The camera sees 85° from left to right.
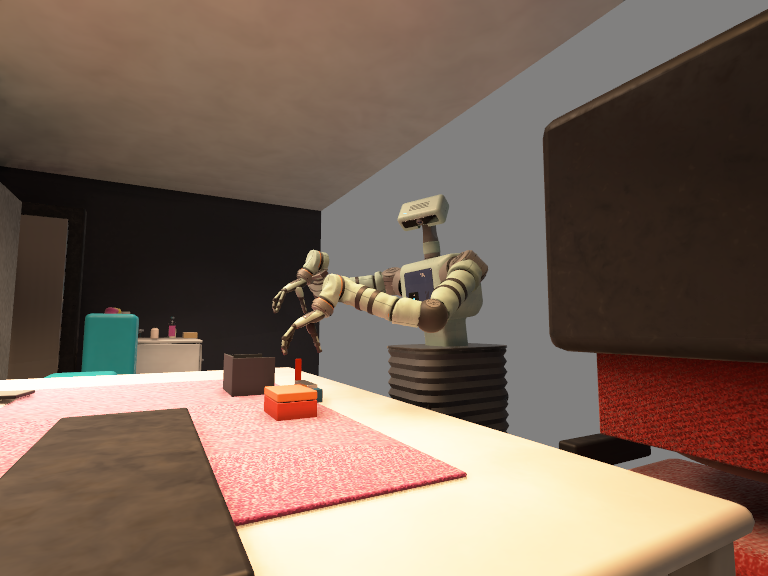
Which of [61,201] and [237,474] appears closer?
[237,474]

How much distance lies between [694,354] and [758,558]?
14.32 inches

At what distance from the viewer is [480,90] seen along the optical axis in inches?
117.79

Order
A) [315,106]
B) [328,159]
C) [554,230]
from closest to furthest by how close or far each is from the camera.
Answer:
[554,230] → [315,106] → [328,159]

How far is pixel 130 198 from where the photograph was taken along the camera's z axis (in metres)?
4.963

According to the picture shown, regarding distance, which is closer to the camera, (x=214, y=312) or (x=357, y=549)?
(x=357, y=549)

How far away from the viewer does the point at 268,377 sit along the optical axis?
4.589 feet

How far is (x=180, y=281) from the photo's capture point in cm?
514.8

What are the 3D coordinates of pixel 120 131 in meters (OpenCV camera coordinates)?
(-2.278, -1.353, 3.631)

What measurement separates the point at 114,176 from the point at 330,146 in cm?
265.2

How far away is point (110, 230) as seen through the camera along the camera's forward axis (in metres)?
4.841

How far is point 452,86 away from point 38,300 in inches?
171.09

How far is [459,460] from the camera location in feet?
2.400

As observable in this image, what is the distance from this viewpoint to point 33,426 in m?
0.941

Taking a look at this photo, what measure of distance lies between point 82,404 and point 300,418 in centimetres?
68.8

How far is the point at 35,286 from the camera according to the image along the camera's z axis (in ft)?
13.572

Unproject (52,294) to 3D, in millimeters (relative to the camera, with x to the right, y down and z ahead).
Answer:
(-3312, 65, 4196)

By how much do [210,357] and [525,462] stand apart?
5.152 metres

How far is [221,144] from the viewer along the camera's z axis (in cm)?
388.6

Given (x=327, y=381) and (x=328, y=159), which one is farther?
(x=328, y=159)

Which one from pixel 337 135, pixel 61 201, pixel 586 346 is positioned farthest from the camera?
pixel 61 201

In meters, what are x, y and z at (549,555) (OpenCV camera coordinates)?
(0.168, 0.272, 0.427)

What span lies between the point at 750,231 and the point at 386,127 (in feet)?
10.353
